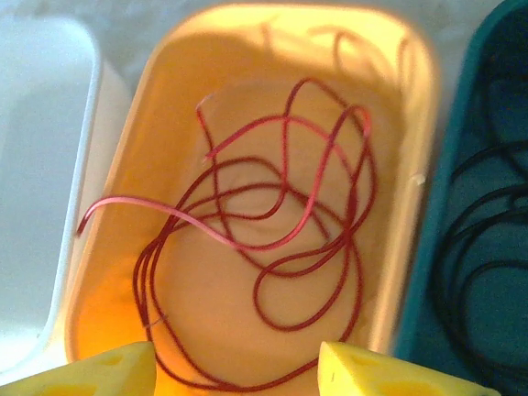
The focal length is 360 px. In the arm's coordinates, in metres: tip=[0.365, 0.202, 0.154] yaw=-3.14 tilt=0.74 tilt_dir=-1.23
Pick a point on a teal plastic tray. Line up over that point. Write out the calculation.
Teal plastic tray: pixel (498, 302)
Going straight down, the gripper lands at: (301, 332)
Gap right in the picture ~ 0.109 m
Gap up in the picture ~ 0.017 m
Picture right, in the arm's axes = (cos(yaw), sin(yaw)) = (cos(-3.14), sin(-3.14)) = (-1.000, -0.002)
Picture up, in the arm's axes = (-sin(yaw), cos(yaw)) = (0.002, -1.000)
Move = gap right * picture right + gap up * picture up = 0.109 * (-1.000, -0.002) + 0.017 * (0.002, -1.000) = (-0.109, -0.017) m
Goal = tip + move = (0.365, 0.202) + (-0.109, -0.017) = (0.256, 0.185) m
Length of the move = sqrt((-0.109)**2 + (-0.017)**2) = 0.110 m
Lined up before the move (within 0.02 m)? 0.110 >= 0.02, so no
